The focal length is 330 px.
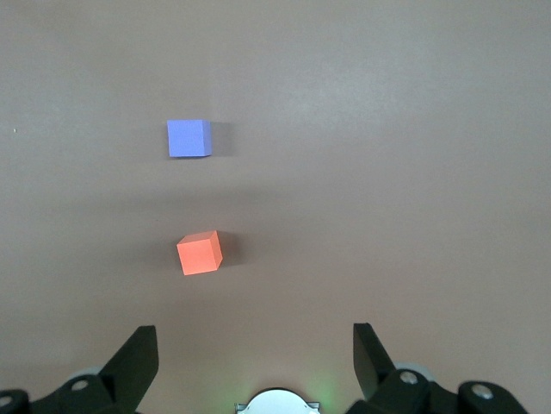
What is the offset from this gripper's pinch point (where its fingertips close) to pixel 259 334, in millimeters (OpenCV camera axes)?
(-28, 207, 542)

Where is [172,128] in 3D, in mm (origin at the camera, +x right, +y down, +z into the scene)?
(-175, -132, 555)

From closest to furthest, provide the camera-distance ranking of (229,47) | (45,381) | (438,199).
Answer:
(229,47), (438,199), (45,381)

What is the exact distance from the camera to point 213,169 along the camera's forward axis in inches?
24.79

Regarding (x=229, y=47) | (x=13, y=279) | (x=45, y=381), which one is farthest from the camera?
(x=45, y=381)

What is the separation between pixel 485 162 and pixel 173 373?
0.774 meters

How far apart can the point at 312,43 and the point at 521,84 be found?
37.9cm

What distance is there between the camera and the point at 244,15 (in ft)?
1.866

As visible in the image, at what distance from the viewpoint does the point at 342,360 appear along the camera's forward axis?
2.352 ft

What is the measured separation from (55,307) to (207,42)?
62.0 centimetres

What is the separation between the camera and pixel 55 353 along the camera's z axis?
2.380ft

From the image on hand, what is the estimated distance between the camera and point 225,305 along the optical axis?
0.693 m

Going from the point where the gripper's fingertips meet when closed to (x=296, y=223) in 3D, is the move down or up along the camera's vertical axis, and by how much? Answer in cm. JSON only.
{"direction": "up", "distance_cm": 3.0}

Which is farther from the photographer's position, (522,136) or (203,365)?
(203,365)

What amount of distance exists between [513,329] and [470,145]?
0.403 metres

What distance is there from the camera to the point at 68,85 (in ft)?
1.965

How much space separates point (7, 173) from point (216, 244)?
0.428 m

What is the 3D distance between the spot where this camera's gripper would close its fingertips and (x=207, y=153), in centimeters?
45.9

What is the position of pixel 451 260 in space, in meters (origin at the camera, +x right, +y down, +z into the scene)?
(0.347, 0.103, 0.661)

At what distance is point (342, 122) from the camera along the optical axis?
0.607 meters

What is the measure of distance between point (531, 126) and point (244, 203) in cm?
54.6

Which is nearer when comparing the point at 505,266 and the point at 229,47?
the point at 229,47

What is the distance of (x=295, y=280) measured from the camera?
677 millimetres

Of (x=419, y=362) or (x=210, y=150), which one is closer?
(x=210, y=150)

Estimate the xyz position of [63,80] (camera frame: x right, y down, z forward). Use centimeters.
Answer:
(-38.8, -23.1, 59.7)

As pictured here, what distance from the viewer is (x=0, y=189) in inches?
25.31

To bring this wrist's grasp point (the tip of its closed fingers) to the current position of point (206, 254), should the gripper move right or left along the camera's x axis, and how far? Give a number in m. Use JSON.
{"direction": "left", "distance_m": 0.117}
